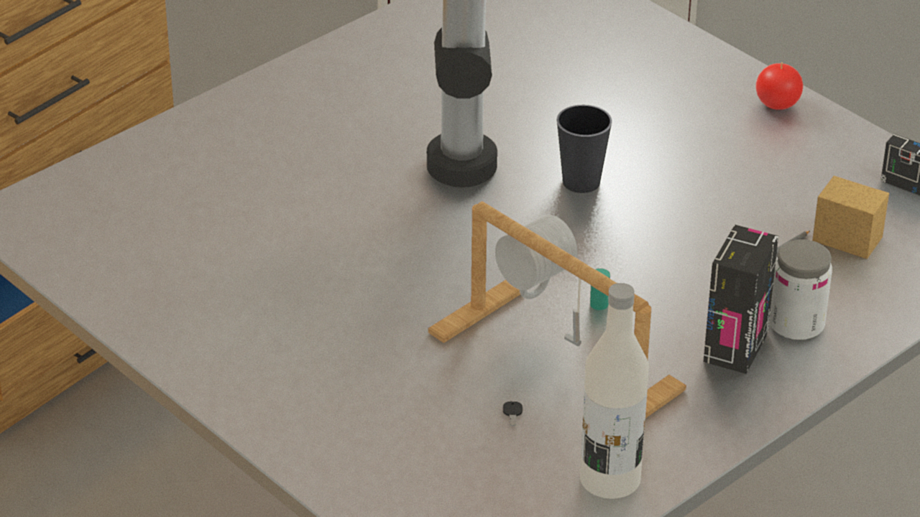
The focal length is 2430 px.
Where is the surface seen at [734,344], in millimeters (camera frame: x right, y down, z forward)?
(359, 112, 3177)

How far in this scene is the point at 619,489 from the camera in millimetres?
3005

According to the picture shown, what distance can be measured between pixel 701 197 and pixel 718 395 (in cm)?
42.8

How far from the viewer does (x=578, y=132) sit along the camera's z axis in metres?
3.515

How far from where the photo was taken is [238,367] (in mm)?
3203

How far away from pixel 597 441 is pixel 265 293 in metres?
0.591

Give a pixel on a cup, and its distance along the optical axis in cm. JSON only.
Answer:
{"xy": [583, 146], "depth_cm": 344.5}

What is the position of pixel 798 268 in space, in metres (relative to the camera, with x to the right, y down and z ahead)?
(0.443, 0.014, 3.182)

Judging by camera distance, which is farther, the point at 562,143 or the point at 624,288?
the point at 562,143

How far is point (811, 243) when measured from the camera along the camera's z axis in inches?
126.96

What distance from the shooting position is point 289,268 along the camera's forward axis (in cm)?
336.8

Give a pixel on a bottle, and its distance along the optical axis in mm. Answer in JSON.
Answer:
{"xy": [614, 403], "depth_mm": 2916}

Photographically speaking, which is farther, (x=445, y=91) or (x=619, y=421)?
(x=445, y=91)

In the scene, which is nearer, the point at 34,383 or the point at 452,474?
the point at 452,474

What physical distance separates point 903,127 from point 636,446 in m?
2.482

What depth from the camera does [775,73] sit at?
3640 millimetres

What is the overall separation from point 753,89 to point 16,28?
1318 millimetres

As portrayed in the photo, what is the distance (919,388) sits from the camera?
181.63 inches

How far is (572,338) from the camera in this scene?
10.373ft
